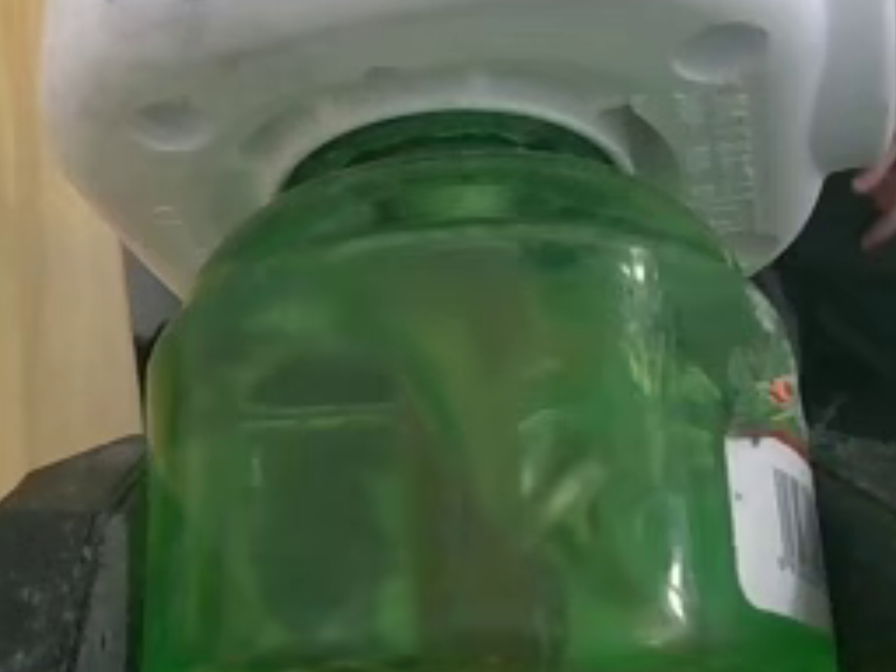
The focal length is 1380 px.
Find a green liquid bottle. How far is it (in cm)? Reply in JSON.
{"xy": [477, 484], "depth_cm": 7.0}
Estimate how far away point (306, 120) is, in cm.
8.6
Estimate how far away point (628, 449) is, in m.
0.071
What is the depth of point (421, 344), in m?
0.072
